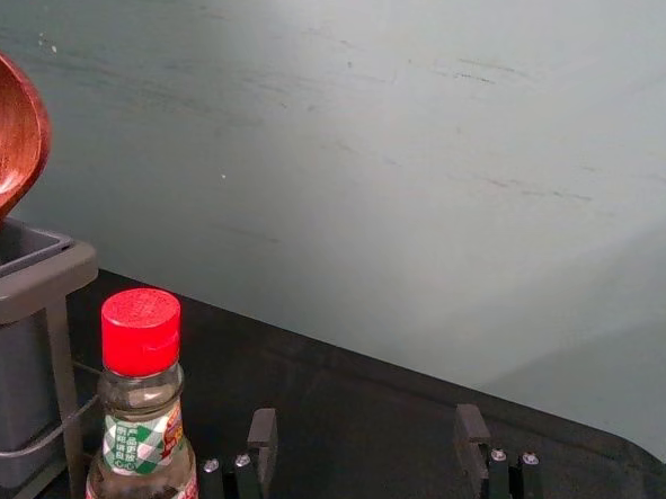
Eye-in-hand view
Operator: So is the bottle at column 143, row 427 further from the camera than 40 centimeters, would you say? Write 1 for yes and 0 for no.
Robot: 0
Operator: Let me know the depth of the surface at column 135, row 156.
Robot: about 77.8 centimeters
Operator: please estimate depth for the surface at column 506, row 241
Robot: about 66.3 centimeters
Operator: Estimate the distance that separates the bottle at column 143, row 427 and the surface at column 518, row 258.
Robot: about 60.6 centimeters
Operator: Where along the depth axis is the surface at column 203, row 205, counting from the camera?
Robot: about 77.8 centimeters
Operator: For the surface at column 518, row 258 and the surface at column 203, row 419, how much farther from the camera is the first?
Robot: about 33.1 centimeters
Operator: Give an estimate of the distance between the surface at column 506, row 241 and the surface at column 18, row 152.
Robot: about 61.3 centimeters
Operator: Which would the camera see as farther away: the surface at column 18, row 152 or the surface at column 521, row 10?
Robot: the surface at column 521, row 10
